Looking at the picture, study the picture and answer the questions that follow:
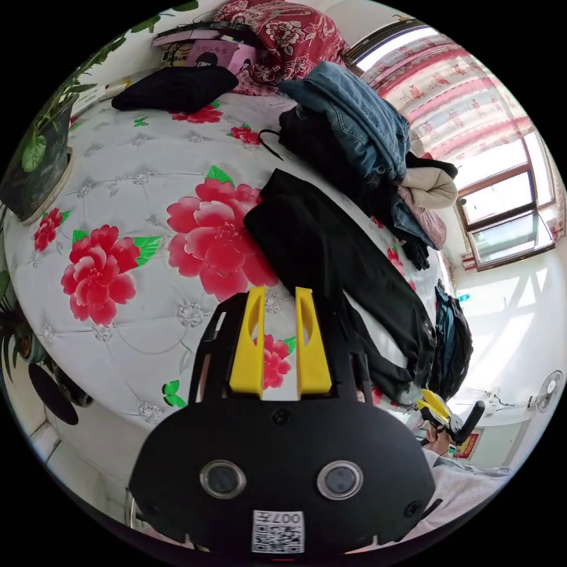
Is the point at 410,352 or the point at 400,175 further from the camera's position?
the point at 410,352

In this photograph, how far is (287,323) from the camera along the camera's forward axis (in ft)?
0.724

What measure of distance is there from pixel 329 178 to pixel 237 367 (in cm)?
40.6

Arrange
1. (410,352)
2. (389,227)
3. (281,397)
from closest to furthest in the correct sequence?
(281,397) < (410,352) < (389,227)

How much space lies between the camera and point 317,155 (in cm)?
27.5

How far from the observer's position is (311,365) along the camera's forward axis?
6.8cm

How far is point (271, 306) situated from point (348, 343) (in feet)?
0.477

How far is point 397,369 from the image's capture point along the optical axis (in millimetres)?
322

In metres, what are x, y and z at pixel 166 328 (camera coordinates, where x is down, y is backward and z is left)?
(0.045, -0.146, 0.125)

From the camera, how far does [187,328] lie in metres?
0.158

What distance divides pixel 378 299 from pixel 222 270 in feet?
1.064

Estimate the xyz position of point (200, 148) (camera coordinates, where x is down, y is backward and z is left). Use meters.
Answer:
(-0.230, -0.198, 0.141)

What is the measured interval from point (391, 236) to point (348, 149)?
346mm

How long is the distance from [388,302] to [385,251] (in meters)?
0.155

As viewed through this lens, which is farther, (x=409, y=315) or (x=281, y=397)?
(x=409, y=315)

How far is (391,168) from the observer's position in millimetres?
289

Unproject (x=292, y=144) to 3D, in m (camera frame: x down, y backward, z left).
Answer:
(-0.313, -0.287, -0.017)

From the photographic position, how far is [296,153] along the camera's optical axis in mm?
302

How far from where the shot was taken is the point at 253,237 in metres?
0.218

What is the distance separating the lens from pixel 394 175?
1.058 feet

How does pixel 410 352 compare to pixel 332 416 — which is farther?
pixel 410 352

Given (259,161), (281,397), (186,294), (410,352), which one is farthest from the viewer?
(410,352)

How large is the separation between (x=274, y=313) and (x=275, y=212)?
13.5cm
